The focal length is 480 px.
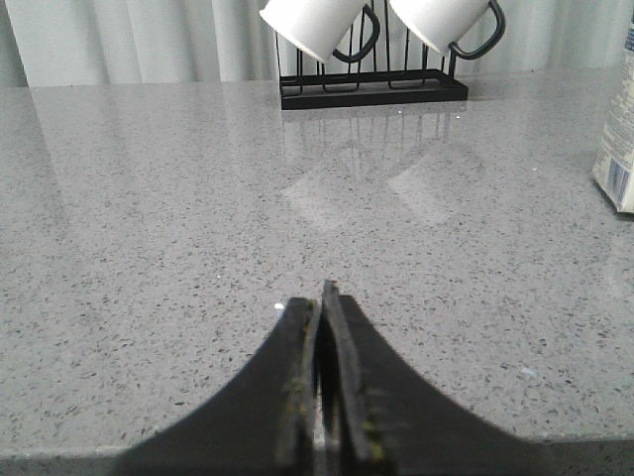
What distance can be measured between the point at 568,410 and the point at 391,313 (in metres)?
0.081

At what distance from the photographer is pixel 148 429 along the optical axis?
0.177 m

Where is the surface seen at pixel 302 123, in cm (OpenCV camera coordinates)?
(-1.6, -10.0, 52.3)

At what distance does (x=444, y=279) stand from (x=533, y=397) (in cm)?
8.0

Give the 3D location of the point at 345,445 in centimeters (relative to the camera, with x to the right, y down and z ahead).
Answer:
(0.4, 3.3, 7.1)

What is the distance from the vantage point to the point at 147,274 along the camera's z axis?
269 mm

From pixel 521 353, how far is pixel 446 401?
153mm

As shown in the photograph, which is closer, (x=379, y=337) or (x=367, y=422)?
(x=367, y=422)

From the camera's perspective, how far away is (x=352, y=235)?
30.0 cm

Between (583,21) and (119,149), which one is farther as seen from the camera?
(583,21)

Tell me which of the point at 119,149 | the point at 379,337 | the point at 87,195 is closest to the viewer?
the point at 379,337

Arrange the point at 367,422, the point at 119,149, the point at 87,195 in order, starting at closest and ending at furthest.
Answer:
the point at 367,422 < the point at 87,195 < the point at 119,149

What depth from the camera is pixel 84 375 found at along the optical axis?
0.202 meters

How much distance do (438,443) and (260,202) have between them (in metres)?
0.293

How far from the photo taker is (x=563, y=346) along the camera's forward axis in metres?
0.209

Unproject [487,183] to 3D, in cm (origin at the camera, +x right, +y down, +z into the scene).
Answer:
(12.8, -2.4, 36.6)

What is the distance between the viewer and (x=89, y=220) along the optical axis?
0.329m

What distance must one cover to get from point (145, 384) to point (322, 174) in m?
0.232

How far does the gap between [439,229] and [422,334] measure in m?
0.101

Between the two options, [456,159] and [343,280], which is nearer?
[343,280]

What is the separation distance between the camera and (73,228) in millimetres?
320

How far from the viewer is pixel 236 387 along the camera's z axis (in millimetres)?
75

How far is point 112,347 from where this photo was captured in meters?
0.216
